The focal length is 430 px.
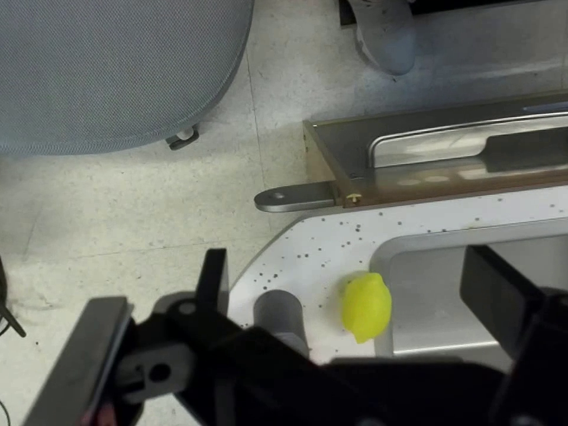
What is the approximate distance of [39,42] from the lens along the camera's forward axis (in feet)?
1.23

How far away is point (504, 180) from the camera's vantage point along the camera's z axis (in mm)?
371

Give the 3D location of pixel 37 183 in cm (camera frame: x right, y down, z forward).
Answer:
(-53.1, -6.4, 92.5)

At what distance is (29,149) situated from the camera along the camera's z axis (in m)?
0.41

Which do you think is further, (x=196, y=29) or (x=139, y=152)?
(x=139, y=152)

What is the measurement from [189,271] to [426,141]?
2.220ft

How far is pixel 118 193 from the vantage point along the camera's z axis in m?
0.93

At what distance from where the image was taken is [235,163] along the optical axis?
907 mm

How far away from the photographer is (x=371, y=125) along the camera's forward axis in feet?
2.48

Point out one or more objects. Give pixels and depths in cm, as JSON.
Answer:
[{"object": "grey cylinder", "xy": [277, 311], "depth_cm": 34.2}, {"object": "yellow-green lemon", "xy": [366, 308], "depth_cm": 33.5}]

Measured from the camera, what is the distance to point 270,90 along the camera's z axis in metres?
0.86

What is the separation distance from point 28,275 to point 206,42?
0.85 metres

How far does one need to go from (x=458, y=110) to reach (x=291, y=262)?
0.56 meters

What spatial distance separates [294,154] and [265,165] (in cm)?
6.4

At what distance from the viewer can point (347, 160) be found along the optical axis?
1.666 ft

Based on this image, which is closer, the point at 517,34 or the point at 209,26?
the point at 209,26

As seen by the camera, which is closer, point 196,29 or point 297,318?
point 297,318

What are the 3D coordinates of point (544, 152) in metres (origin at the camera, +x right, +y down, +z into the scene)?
(0.262, -0.061, 0.444)
